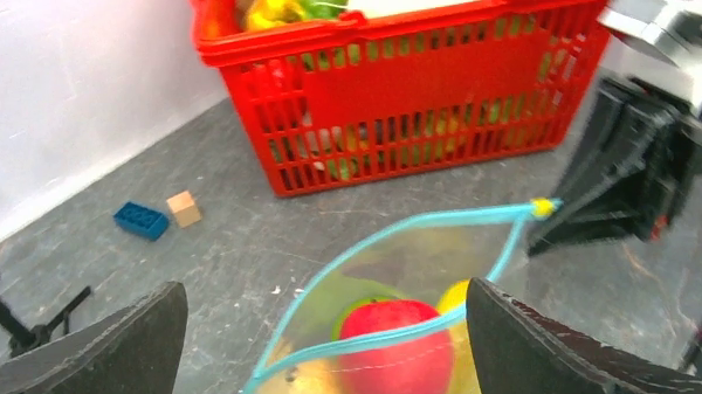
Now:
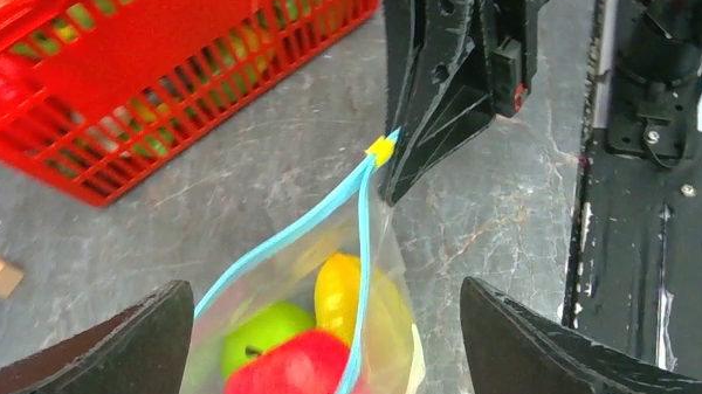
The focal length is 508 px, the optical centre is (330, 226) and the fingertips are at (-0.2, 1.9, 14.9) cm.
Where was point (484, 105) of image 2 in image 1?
[628, 221]
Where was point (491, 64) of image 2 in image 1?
[650, 186]
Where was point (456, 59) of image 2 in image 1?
[627, 166]
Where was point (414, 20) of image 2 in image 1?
[609, 130]
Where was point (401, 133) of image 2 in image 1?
[559, 203]
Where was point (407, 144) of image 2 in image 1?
[560, 213]
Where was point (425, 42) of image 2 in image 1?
[609, 148]
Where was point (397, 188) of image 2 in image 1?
[537, 245]
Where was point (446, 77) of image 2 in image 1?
[613, 175]
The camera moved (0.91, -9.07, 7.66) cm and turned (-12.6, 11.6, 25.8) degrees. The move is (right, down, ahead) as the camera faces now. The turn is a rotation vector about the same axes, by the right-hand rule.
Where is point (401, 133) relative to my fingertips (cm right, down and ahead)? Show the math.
Match in image 1: (559, 203)
Lens distortion: small
With the camera's turn undone = (559, 203) rotated by (12.6, -11.6, -25.8) degrees = (399, 21)
Disparity in y = 21 - 133 = -112 px
Pixels from centre = 21 - 226 = -205 px
Depth = (focal length * move down - pixels from centre * move ahead) / disparity = (508 * (-9.07) - (-205) * 7.66) / (-112) = (-4607.56 - (-1570.3)) / (-112) = -3037.26 / (-112) = 27.1 cm
Right of the camera = (x - centre x) * depth / focal length = (401 - 330) * 27.1 / 508 = 3.8 cm
Down from the camera = (y - centre y) * depth / focal length = (133 - 226) * 27.1 / 508 = -5.0 cm
From the fingertips = (right, down, depth) - fingertips = (3.8, -5.0, 27.1) - (-0.2, 1.9, 14.9) = (4.0, -6.9, 12.2) cm
Between the fingers? no
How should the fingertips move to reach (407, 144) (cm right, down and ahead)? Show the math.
Match in image 1: (560, 213)
Lens distortion: small
With the camera's turn undone = (560, 213) rotated by (12.6, -11.6, -25.8) degrees = (404, 30)
Disparity in y = 30 - 144 = -114 px
Pixels from centre = 30 - 226 = -196 px
Depth = (focal length * move down - pixels from centre * move ahead) / disparity = (508 * (-9.07) - (-196) * 7.66) / (-114) = (-4607.56 - (-1501.36)) / (-114) = -3106.2 / (-114) = 27.2 cm
Right of the camera = (x - centre x) * depth / focal length = (407 - 330) * 27.2 / 508 = 4.1 cm
Down from the camera = (y - centre y) * depth / focal length = (144 - 226) * 27.2 / 508 = -4.4 cm
From the fingertips = (right, down, depth) - fingertips = (4.1, -4.4, 27.2) - (-0.2, 1.9, 14.9) = (4.3, -6.3, 12.3) cm
Between the fingers? no
